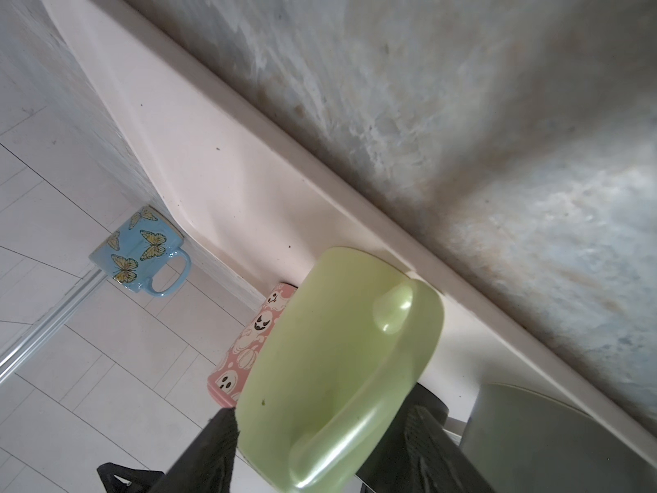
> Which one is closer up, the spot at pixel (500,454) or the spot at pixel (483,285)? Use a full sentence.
The nearer to the camera, of the spot at pixel (500,454) and the spot at pixel (483,285), is the spot at pixel (483,285).
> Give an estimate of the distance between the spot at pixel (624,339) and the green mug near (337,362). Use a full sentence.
Measured point to point, the spot at pixel (624,339) and the green mug near (337,362) are 3.9 in apart.
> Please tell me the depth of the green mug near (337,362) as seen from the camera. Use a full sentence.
The range from the camera to the green mug near (337,362) is 4.6 in.
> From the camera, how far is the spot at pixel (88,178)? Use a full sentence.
The distance from the camera to the spot at pixel (88,178) comes out to 20.8 in.
